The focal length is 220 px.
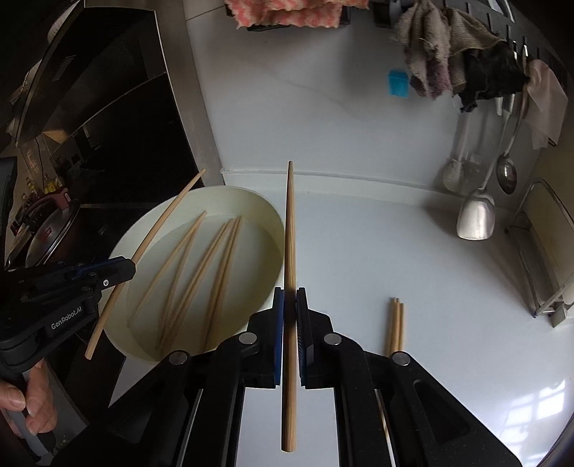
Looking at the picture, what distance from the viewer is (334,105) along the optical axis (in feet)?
1.016

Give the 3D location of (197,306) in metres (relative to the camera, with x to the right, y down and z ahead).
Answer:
(-0.119, 0.081, 0.266)

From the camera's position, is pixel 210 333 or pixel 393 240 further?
pixel 393 240

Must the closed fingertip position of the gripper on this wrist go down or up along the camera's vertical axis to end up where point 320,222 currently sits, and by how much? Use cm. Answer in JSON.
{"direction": "up", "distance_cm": 7.5}

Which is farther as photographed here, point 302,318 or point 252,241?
point 252,241

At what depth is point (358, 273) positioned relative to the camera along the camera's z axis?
0.305 meters

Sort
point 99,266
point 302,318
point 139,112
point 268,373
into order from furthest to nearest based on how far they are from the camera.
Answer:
1. point 139,112
2. point 99,266
3. point 302,318
4. point 268,373

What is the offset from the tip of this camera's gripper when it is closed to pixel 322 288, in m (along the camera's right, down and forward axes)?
(0.046, 0.023, 0.168)

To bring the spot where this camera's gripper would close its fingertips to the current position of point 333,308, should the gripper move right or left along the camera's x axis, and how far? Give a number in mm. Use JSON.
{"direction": "right", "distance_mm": 59}

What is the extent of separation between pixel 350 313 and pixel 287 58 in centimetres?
39.7

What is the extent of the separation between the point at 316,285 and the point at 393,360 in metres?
0.239

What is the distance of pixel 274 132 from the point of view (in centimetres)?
37.4

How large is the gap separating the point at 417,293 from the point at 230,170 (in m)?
0.437

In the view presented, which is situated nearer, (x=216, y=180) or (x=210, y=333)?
(x=210, y=333)

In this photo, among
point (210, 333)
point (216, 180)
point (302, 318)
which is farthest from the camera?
point (216, 180)

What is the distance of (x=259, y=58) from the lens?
269mm

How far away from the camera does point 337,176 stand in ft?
1.329

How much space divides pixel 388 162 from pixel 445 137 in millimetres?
125

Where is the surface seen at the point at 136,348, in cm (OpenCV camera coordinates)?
(-19.5, 13.4, 21.4)

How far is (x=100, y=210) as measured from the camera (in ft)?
1.795

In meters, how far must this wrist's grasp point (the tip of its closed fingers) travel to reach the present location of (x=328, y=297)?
0.170

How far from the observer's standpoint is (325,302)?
283 mm

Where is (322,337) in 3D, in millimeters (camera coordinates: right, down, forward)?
(13, 36, 80)

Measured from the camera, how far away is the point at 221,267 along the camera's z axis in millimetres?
300

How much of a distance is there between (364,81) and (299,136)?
0.516 feet

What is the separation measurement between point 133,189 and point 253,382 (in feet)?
1.949

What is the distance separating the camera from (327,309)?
0.903 ft
